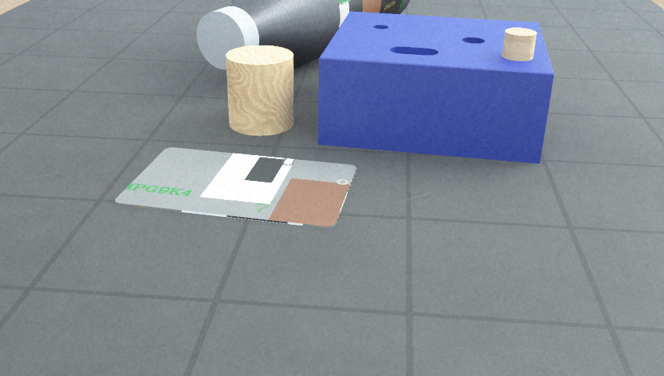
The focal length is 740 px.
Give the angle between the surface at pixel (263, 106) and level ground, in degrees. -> 90 degrees
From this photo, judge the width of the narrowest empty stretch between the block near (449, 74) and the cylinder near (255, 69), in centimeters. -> 1.6 centimeters
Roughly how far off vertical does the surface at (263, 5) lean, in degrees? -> 49 degrees
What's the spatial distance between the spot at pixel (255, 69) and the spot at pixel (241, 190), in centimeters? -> 6.6 centimeters
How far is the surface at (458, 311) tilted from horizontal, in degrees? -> 0 degrees
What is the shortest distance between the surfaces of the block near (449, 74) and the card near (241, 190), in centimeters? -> 1.9 centimeters
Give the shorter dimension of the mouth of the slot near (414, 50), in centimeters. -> 1.1 centimeters
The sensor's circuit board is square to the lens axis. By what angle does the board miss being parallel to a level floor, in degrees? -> 63 degrees
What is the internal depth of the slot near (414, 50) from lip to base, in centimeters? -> 0.3 centimeters
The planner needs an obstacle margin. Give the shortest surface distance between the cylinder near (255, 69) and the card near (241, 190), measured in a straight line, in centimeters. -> 2.3 centimeters
